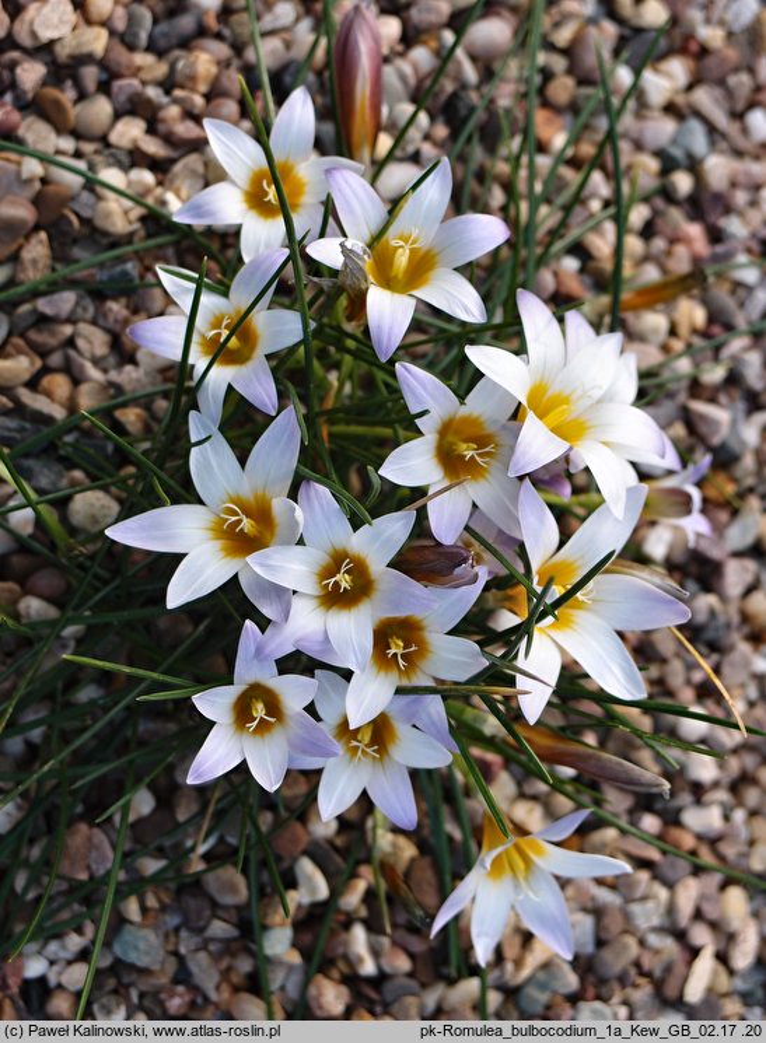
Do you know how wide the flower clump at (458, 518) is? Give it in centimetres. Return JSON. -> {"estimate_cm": 9.8}
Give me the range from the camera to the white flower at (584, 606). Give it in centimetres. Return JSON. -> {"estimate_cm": 28.8}
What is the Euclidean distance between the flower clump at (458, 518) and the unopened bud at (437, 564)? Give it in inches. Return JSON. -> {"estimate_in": 0.4}
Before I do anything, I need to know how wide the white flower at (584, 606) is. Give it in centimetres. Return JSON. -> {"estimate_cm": 3.5}
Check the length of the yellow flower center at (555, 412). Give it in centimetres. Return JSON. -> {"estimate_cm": 1.3}
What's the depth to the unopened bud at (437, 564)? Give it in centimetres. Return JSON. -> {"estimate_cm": 27.1}
